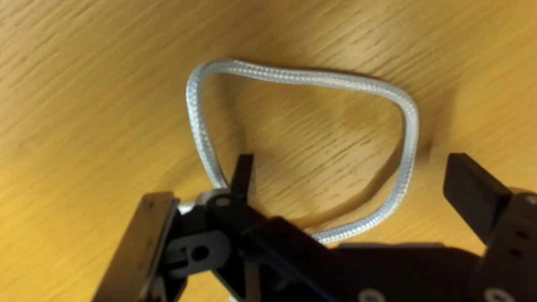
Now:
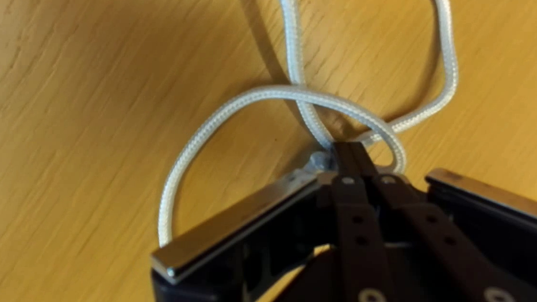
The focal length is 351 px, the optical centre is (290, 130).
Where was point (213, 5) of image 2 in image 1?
[220, 160]
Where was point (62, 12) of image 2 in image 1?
[93, 132]
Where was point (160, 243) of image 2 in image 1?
out of view
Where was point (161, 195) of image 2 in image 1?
hidden
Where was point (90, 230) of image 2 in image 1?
[59, 289]
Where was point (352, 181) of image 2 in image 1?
on the gripper
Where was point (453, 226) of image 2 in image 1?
on the gripper
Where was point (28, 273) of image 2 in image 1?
out of view
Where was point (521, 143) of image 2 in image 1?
out of view
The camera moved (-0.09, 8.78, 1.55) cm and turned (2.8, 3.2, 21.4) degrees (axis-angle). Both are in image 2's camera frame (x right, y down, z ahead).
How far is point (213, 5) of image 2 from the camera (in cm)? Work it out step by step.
Match in image 1: (220, 160)
Lens distortion: small
With the camera's turn undone = (220, 160) rotated by (-2.8, -3.2, -21.4) degrees = (219, 205)
Parallax in y = 205 - 5 = 200 px
Pixels from centre = 205 - 130 = 75 px
Depth = (focal length * move down - pixels from centre * move ahead) / parallax = (351 * 8.78 - 75 * 1.55) / 200 = (3081.78 - 116.25) / 200 = 2965.53 / 200 = 14.8 cm
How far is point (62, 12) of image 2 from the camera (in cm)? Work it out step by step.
Match in image 1: (93, 132)
Lens distortion: small
With the camera's turn undone = (93, 132) rotated by (-2.8, -3.2, -21.4) degrees = (84, 228)
Parallax in y = 228 - 12 = 216 px
Pixels from centre = 228 - 130 = 98 px
Depth = (focal length * move down - pixels from centre * move ahead) / parallax = (351 * 8.78 - 98 * 1.55) / 216 = (3081.78 - 151.9) / 216 = 2929.88 / 216 = 13.6 cm
